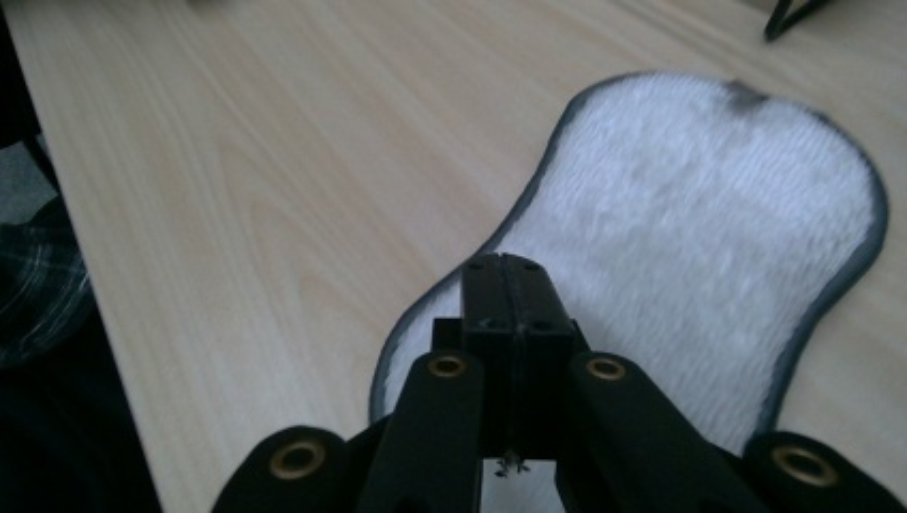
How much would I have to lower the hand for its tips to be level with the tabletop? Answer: Approximately 3.7 centimeters.
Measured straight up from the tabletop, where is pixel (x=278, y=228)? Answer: Approximately 0.0 centimeters.
